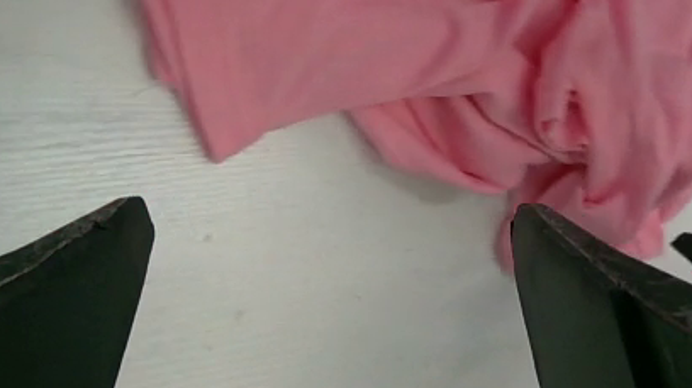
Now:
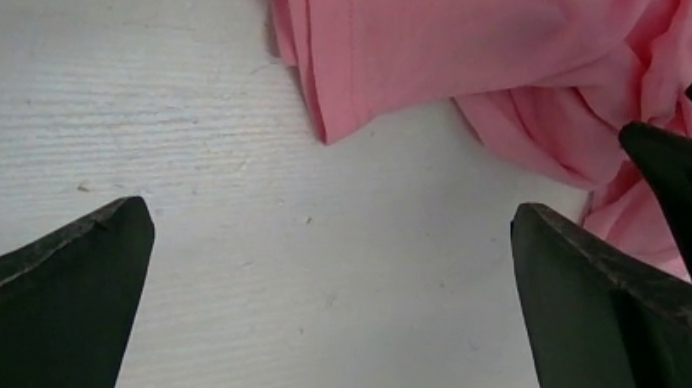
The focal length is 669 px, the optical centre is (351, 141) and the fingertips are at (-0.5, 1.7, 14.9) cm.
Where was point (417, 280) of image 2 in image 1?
[330, 293]
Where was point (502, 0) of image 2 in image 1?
[385, 14]
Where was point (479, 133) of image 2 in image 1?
[376, 144]
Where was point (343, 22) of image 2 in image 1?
[216, 43]
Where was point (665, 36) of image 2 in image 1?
[557, 42]
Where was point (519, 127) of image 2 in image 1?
[419, 137]
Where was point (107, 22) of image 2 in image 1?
out of view
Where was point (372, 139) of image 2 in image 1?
[265, 155]
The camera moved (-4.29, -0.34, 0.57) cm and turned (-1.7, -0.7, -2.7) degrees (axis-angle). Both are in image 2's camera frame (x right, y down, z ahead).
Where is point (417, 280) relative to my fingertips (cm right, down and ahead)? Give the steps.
In image 1: (330, 293)
Lens distortion: small
Corrected for the turn = (330, 293) rotated by (1.7, 0.7, 2.7) degrees = (332, 271)
Disparity in x = 332 - 417 = -85 px
Pixels from centre = 332 - 351 = -19 px
Depth = (focal length · move right - pixels from centre · move ahead) / disparity = (669 · (-4.29) - (-19) · 0.57) / (-85) = (-2870.01 - (-10.83)) / (-85) = -2859.18 / (-85) = 33.6 cm
Right of the camera = (x - centre x) · depth / focal length = (417 - 351) · 33.6 / 669 = 3.3 cm
Down from the camera = (y - centre y) · depth / focal length = (280 - 141) · 33.6 / 669 = 7.0 cm
Offset = (right, down, depth) - fingertips = (3.3, 7.0, 33.6) - (-0.5, 1.7, 14.9) = (3.8, 5.3, 18.7) cm
If I closed now, would that point be between the fingertips? no
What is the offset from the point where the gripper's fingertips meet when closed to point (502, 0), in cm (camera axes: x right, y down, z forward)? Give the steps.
In image 1: (385, 14)
Lens distortion: small
Corrected for the turn = (385, 14) rotated by (1.7, 0.7, 2.7) degrees = (400, -5)
Disparity in x = 400 - 502 = -102 px
Pixels from centre = 400 - 351 = 49 px
Depth = (focal length · move right - pixels from centre · move ahead) / disparity = (669 · (-4.29) - 49 · 0.57) / (-102) = (-2870.01 - 27.93) / (-102) = -2897.94 / (-102) = 28.4 cm
Right of the camera = (x - centre x) · depth / focal length = (502 - 351) · 28.4 / 669 = 6.4 cm
Down from the camera = (y - centre y) · depth / focal length = (0 - 141) · 28.4 / 669 = -6.0 cm
Offset = (right, down, depth) - fingertips = (6.4, -6.0, 28.4) - (-0.5, 1.7, 14.9) = (6.9, -7.7, 13.5) cm
If I closed now, would that point be between the fingertips? no
